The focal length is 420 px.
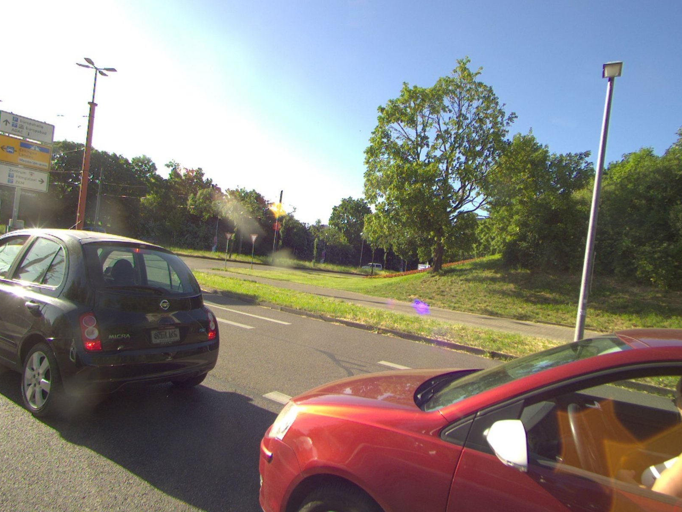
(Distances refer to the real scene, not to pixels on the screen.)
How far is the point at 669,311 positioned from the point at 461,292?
781cm

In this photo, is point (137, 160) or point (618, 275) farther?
point (137, 160)

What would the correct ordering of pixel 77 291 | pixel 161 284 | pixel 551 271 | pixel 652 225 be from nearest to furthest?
pixel 77 291
pixel 161 284
pixel 652 225
pixel 551 271

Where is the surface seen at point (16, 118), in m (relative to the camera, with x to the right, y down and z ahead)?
(-15.23, -6.19, 19.57)

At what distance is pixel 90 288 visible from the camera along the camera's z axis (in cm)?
345

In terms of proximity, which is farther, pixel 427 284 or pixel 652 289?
pixel 427 284

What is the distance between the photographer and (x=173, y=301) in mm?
3916

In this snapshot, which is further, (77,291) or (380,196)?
(380,196)

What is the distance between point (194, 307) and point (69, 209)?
231 ft

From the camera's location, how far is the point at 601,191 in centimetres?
942

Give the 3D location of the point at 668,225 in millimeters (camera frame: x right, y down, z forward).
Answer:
(13875, -1213, 18178)

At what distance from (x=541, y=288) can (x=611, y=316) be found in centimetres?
355

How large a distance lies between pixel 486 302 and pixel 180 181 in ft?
219

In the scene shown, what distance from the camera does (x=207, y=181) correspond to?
255ft

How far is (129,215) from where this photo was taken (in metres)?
69.3

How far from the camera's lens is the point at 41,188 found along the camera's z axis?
2050 centimetres

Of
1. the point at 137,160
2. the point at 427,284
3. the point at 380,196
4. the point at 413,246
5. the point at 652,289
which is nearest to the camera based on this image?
the point at 652,289

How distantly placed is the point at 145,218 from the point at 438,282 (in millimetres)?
63403

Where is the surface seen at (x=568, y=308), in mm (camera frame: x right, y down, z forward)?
(8837, 1959, 16481)

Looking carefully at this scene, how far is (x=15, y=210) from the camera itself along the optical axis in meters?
62.9

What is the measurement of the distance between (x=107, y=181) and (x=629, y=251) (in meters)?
65.0

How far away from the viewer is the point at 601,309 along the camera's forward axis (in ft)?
52.8

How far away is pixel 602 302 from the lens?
660 inches
